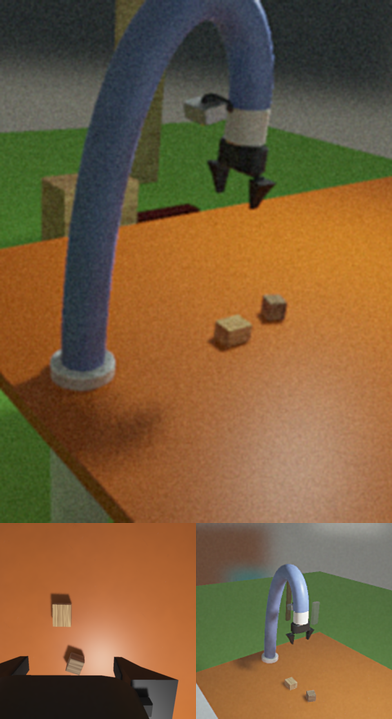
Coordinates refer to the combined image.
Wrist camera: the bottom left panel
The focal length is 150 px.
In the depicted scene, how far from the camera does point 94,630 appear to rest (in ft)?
1.184

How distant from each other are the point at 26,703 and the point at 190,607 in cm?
40.3

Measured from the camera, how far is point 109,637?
14.50 inches

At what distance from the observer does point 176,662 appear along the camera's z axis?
0.401 m

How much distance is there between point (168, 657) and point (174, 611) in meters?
0.118

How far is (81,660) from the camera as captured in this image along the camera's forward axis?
1.145 feet

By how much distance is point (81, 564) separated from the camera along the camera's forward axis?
32.5cm

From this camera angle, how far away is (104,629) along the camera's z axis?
0.363 metres

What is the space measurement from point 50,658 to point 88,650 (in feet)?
0.304

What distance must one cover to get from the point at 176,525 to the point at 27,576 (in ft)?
1.080

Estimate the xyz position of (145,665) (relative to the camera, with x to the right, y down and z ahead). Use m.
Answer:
(0.120, 0.112, 0.395)

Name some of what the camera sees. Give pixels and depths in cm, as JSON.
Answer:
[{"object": "cube", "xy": [75, 663], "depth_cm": 33.9}, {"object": "block", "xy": [62, 614], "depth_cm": 31.7}]

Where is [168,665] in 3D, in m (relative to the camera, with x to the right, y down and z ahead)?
(0.180, 0.114, 0.401)

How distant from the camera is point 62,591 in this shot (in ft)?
1.094

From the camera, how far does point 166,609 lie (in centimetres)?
36.7
